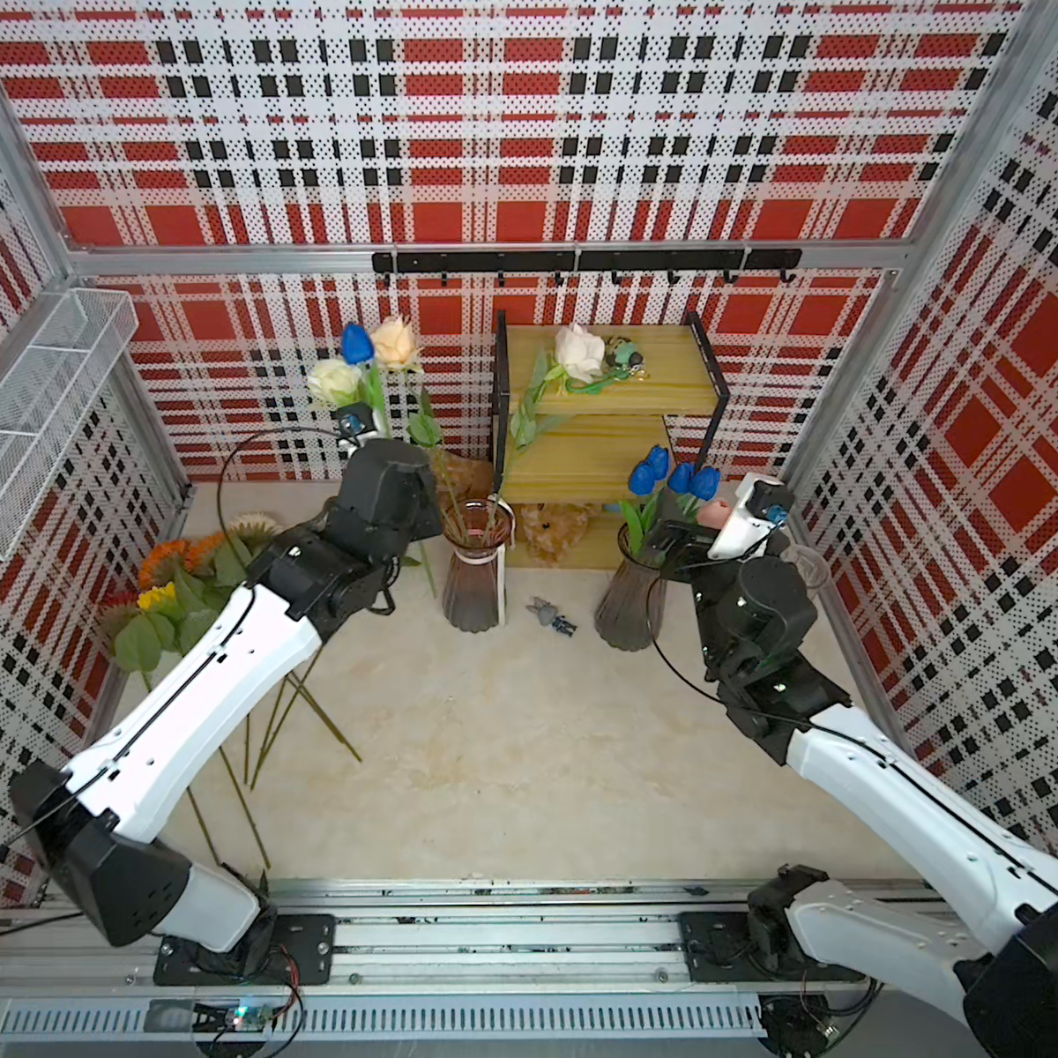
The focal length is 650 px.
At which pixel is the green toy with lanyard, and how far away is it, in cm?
(622, 361), 89.5 cm
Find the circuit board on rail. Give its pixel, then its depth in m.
(210, 1017), 0.733 m
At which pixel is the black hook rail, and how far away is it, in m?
(731, 261), 0.908 m
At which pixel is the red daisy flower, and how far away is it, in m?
(114, 609), 1.008 m
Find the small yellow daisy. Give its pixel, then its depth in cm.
(142, 602), 100.8 cm
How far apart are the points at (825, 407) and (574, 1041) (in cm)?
102.1
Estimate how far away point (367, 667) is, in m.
0.993
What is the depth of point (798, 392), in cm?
113.2
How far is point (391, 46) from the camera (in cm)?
73.6
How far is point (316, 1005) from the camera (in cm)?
72.3
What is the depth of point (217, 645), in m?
0.458
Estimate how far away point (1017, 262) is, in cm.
77.8
